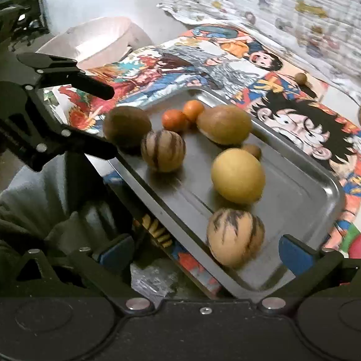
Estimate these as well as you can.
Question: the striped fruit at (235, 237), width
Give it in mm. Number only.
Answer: 51

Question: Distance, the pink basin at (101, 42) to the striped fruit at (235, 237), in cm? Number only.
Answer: 127.6

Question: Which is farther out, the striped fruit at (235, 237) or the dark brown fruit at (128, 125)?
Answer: dark brown fruit

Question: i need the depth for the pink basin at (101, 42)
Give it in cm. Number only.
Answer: 99.7

